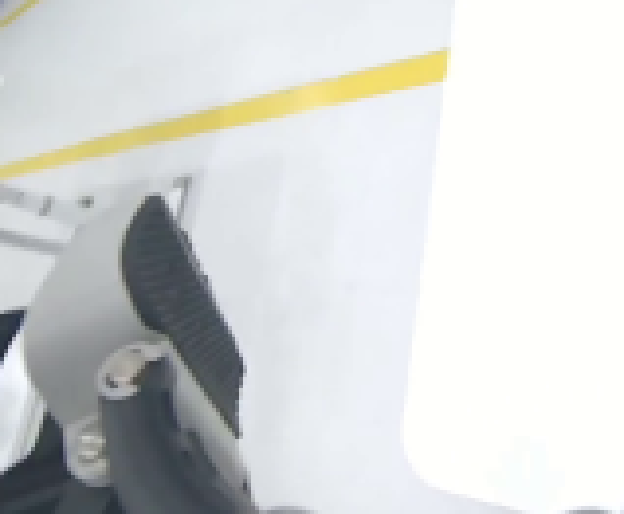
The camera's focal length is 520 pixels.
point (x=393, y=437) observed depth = 3.8 feet
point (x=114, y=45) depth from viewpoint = 9.1 feet
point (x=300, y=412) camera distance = 4.5 feet
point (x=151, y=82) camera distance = 7.8 feet
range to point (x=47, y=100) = 10.5 feet
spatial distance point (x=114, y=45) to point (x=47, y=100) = 2.2 feet
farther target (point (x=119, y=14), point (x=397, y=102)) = point (x=119, y=14)
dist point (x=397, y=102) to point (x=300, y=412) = 2.8 feet
